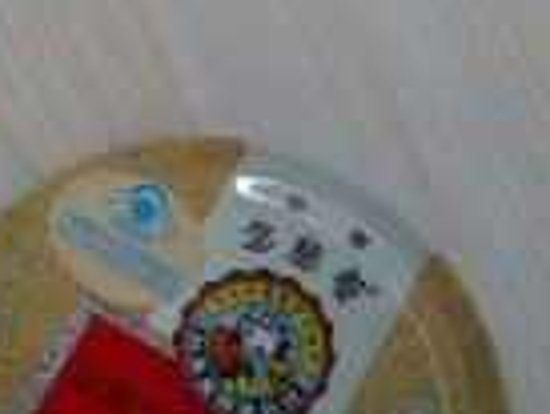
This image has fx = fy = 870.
Input: At what distance from the camera does the surface at 383,331 appear?
1. 0.207 m
2. 0.103 m
Output: 2
Input: how far away is the surface at 531,198 from the surface at 339,227
1. 0.041 m
2. 0.067 m
Output: 1
Input: Please report the distance between the lens and the surface at 130,339.
1. 0.187 m
2. 0.027 m
3. 0.098 m
4. 0.052 m
Output: 3
